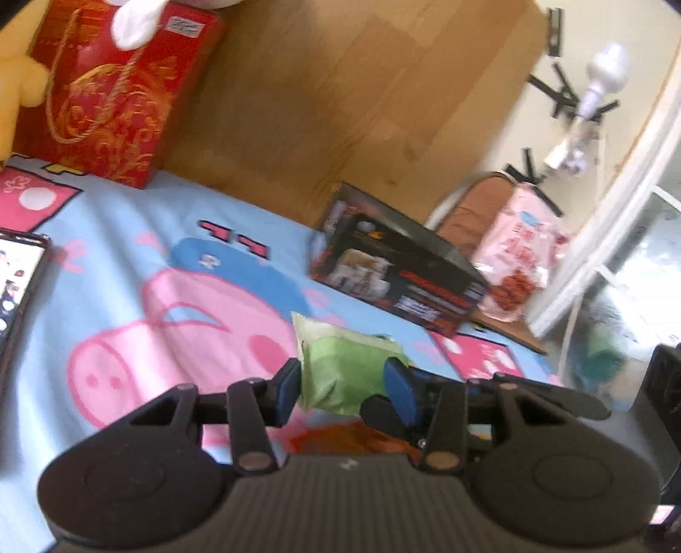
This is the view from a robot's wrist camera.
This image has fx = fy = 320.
> From the camera, how far is the pale green snack packet at [344, 374], in cm? Digits only.
15.0
> From the camera, how far is the surface at [359, 143], in cm? Digits only.
41.3
> From the camera, how far is the surface at [577, 123], in cm? Digits only.
36.2
> From the camera, how far is the surface at [281, 189], in cm? Digits only.
42.8
